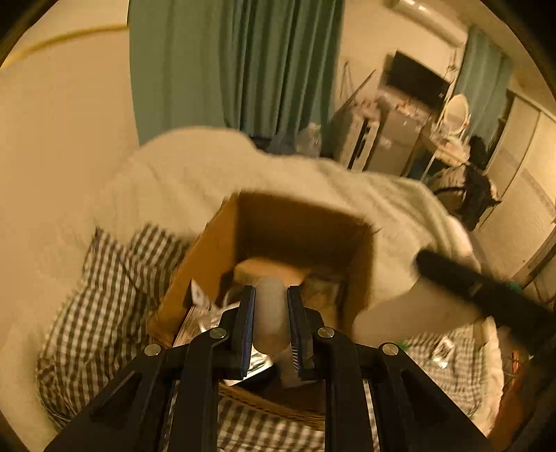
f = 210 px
[request] What is the depth value of the spot at pixel (418, 133)?
[reply] 1.49 meters
[request] Is the spot at pixel (232, 342) farther from the camera than the spot at pixel (420, 153)? Answer yes or no.
[reply] No
[request] Camera-to-spot at pixel (299, 106) range?
[reply] 1.82 meters
[request] camera to the spot at pixel (260, 143) distance pls
[reply] 2.06 meters
